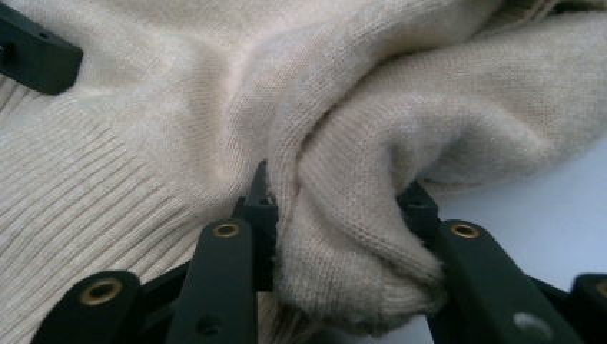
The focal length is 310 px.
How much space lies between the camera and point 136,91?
0.392 ft

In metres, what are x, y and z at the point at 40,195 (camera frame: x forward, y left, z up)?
(0.094, 0.080, -0.007)

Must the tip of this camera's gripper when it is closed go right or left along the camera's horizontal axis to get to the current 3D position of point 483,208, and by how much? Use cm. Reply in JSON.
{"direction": "right", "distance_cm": 5.5}

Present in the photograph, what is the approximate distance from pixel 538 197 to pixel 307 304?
11.0 centimetres

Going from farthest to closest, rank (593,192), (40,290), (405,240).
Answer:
(593,192)
(40,290)
(405,240)

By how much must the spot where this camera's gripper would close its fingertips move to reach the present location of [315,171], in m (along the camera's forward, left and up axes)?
(-0.036, 0.006, 0.007)

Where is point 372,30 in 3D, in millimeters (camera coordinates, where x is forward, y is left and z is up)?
(77, -17, 35)

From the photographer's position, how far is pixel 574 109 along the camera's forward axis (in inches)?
3.34

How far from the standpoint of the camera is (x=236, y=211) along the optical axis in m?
0.08

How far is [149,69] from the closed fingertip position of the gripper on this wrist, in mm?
86

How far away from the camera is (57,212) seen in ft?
0.30

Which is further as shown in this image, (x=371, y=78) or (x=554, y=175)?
(x=554, y=175)

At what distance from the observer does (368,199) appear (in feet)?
0.22

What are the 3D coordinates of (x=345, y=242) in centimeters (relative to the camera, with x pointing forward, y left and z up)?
(6.8, -0.9, -1.6)

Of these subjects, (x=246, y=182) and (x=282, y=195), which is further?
(x=246, y=182)

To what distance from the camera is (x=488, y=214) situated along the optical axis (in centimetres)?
11.0

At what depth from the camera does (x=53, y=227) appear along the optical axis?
9.1 cm

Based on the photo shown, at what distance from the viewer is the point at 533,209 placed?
12.0 cm

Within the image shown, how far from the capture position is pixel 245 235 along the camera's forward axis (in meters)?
0.07

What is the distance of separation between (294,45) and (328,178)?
0.158ft

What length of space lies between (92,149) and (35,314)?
0.164ft

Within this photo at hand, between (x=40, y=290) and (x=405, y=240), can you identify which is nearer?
(x=405, y=240)

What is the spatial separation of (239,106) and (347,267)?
0.210 ft

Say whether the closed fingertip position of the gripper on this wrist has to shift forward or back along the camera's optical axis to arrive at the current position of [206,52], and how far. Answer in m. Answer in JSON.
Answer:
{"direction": "forward", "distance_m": 0.021}

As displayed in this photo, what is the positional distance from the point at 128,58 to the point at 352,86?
0.319 ft

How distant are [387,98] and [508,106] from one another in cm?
3.7

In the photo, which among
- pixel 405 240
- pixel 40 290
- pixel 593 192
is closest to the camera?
pixel 405 240
